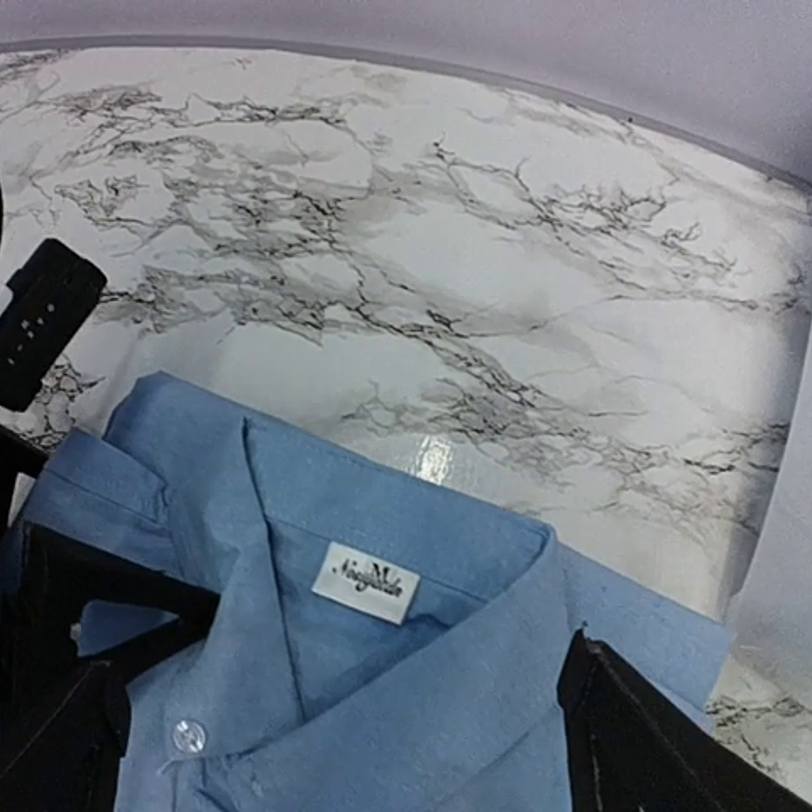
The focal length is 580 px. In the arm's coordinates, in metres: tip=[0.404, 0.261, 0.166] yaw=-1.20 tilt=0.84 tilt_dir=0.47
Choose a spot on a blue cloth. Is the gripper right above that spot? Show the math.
Blue cloth: pixel (330, 709)
Where the gripper would land: (361, 662)
Offset right in the image ≈ -0.009 m
Offset up in the image ≈ -0.015 m
Image right, in the arm's axes = (cos(yaw), sin(yaw)) = (cos(-1.20), sin(-1.20)) = (0.362, -0.932)
Image up, in the arm's axes = (-sin(yaw), cos(yaw)) = (0.932, 0.362)
Move = offset right × image right + offset up × image up = -0.009 × (0.362, -0.932) + (-0.015) × (0.932, 0.362) = (-0.017, 0.003) m
Goal = tip + move = (0.404, 0.261) + (-0.017, 0.003) = (0.387, 0.264) m
Distance to move = √((-0.017)² + 0.003²) = 0.017 m
Lined up (within 0.02 m)? 0.017 < 0.02, so yes
